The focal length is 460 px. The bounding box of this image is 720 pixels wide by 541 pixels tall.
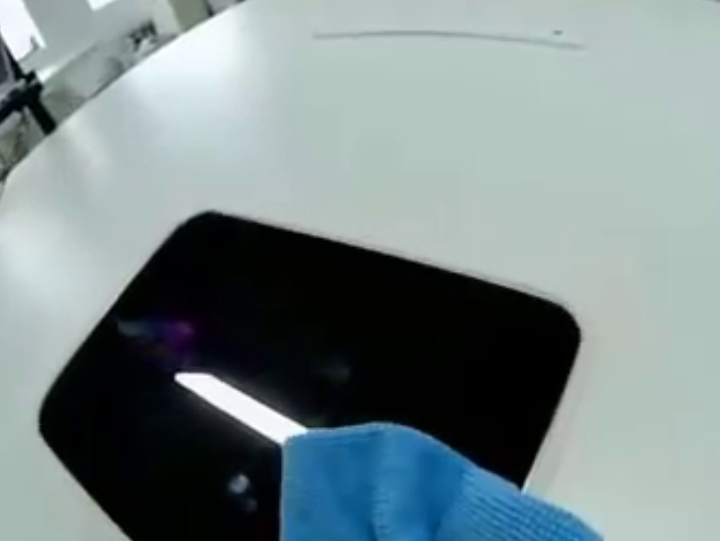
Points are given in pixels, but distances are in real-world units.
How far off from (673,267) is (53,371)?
326 mm

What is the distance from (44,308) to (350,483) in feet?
0.89

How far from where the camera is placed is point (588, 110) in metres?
0.26

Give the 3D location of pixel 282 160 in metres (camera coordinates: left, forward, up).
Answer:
(0.051, 0.294, 0.073)

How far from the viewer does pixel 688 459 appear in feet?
0.37

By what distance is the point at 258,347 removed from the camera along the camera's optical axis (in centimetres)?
18.4

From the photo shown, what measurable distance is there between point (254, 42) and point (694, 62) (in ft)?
1.67

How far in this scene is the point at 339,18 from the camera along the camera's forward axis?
529mm

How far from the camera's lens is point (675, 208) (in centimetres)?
18.9

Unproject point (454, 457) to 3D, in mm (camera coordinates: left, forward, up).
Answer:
(-26, 118, -51)

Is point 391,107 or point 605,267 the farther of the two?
point 391,107

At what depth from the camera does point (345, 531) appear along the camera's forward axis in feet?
0.36

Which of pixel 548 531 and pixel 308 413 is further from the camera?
pixel 308 413

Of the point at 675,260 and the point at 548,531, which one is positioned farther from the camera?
the point at 675,260

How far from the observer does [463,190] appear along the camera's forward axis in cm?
22.8

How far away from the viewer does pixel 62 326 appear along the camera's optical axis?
248 mm

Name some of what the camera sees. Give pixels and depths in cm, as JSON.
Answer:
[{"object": "blue cleaning cloth", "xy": [417, 513], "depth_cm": 10.4}]

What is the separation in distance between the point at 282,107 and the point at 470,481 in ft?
1.06
